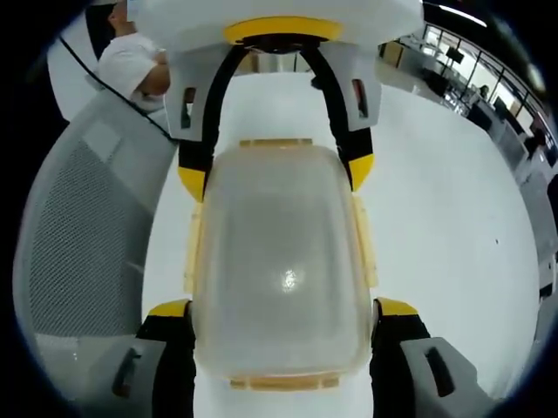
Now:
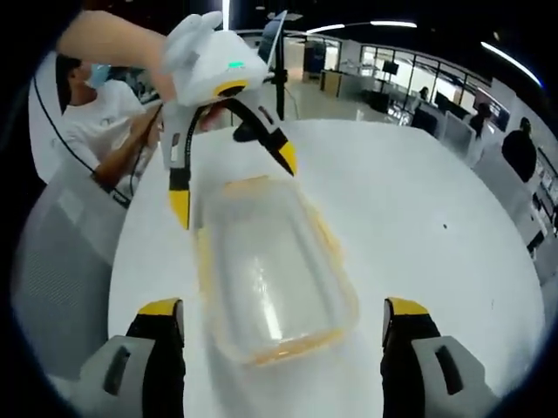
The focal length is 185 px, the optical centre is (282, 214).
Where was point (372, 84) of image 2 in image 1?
[434, 64]
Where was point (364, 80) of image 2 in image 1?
[425, 58]
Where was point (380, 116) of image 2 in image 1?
[437, 98]
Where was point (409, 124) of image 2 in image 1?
[464, 115]
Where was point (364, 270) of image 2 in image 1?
[437, 265]
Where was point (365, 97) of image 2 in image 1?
[424, 75]
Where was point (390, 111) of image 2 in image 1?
[447, 96]
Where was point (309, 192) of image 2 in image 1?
[397, 166]
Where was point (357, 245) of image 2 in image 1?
[435, 237]
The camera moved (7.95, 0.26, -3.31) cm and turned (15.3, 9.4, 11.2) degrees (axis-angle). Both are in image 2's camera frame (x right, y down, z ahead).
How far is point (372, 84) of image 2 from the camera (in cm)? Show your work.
Same point in image 1: (434, 64)
Lens distortion: too large to triangulate
Depth by eye ≈ 335.6 cm
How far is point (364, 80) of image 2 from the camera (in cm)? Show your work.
Same point in image 1: (425, 58)
Lens distortion: too large to triangulate
Depth by eye ≈ 330.4 cm
